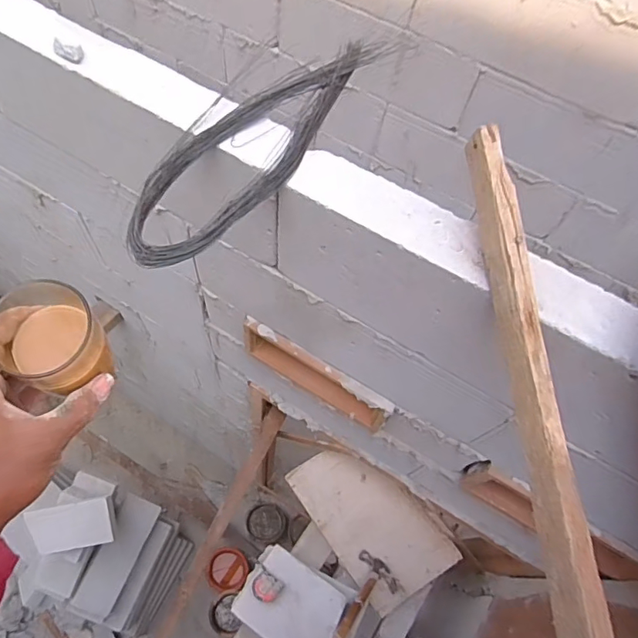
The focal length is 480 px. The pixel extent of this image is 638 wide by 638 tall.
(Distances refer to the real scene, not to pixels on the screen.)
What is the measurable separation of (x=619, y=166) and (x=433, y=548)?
110.0 centimetres

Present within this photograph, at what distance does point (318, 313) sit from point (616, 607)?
751mm

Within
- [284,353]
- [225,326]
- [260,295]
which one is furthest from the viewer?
[225,326]

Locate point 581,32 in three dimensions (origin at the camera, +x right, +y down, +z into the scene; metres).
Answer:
(0.545, -0.593, 1.235)

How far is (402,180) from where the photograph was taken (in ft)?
5.681

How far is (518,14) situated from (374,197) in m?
0.895

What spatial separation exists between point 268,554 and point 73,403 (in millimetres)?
1056

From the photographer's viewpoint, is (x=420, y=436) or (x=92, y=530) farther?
(x=92, y=530)

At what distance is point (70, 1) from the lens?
194.8 centimetres

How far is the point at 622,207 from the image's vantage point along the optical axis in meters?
1.464

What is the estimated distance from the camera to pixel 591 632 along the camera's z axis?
442 mm

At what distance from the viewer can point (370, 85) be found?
5.126 ft

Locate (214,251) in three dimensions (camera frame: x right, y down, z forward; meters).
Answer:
(-0.188, -0.108, 0.842)

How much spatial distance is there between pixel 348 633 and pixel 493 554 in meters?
0.505

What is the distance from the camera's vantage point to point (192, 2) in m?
1.672

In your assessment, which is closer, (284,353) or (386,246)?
(386,246)

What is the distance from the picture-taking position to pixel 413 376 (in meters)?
0.810

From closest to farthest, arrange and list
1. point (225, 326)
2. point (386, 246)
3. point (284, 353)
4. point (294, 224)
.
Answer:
point (386, 246), point (294, 224), point (284, 353), point (225, 326)

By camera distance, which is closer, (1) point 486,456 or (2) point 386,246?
(2) point 386,246

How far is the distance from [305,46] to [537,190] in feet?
2.614

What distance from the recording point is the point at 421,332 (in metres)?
0.711

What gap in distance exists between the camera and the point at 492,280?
1.852ft

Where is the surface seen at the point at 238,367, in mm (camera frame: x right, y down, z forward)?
(-224, 140, 1271)
